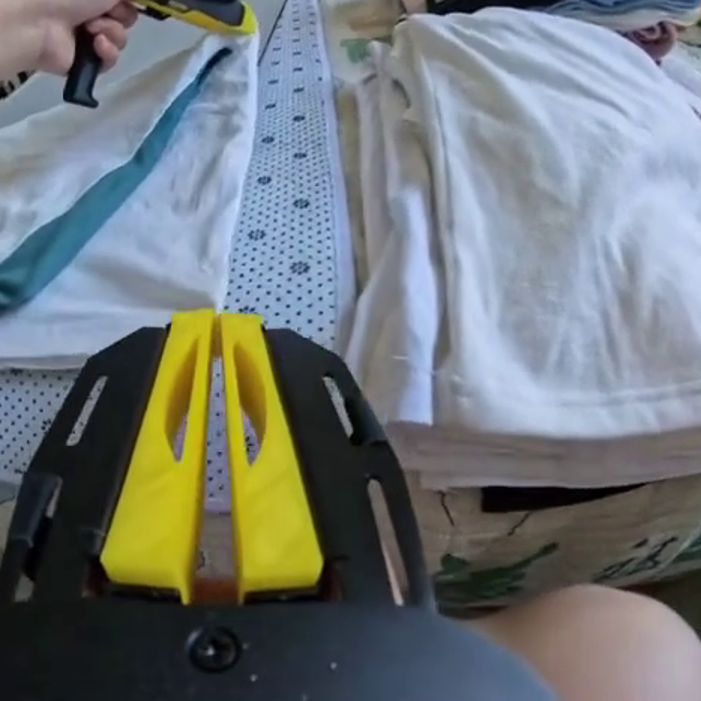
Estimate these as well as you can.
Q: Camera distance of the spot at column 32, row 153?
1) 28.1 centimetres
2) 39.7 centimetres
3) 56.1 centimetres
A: 2)
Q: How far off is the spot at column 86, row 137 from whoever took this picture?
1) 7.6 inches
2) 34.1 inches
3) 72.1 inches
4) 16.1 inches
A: 4)
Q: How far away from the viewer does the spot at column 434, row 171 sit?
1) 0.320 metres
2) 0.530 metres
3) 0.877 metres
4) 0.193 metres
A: 1)
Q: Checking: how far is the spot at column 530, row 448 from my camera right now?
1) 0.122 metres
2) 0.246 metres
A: 2)
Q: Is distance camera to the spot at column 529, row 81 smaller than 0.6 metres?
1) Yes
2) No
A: 1)
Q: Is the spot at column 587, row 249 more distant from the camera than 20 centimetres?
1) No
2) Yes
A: 2)
